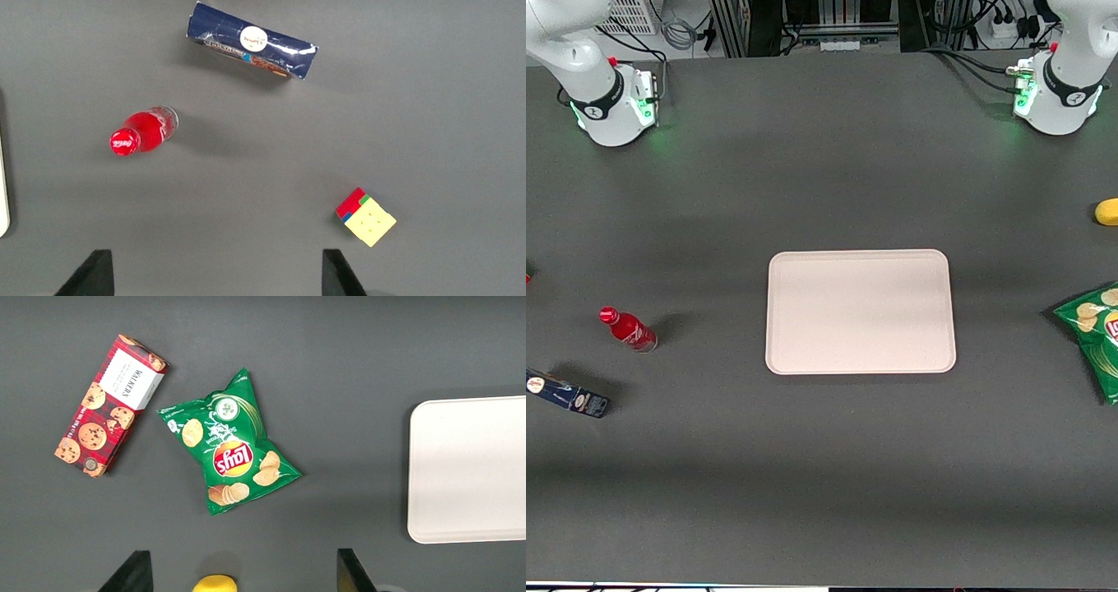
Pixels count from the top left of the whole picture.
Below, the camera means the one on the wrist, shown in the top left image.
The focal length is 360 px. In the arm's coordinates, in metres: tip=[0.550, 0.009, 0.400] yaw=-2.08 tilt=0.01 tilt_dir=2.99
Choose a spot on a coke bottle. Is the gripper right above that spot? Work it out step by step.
Coke bottle: at (140, 133)
Going straight down, the gripper lands at: (230, 131)
Offset right in the picture: about -0.100 m
Offset up in the picture: about 0.020 m
Picture right, in the arm's axes = (cos(yaw), sin(yaw)) = (cos(-2.08), sin(-2.08)) = (-0.487, -0.873)
Picture up, in the arm's axes = (-sin(yaw), cos(yaw)) = (0.873, -0.487)
Move = offset right * picture right + offset up * picture up = -0.100 * (-0.487, -0.873) + 0.020 * (0.873, -0.487) = (0.066, 0.078) m
Target = tip + move = (0.550, 0.009) + (0.066, 0.078) = (0.616, 0.087) m
Length of the move = sqrt(0.066^2 + 0.078^2) = 0.102 m
Lined up (within 0.02 m)? 0.102 >= 0.02, so no
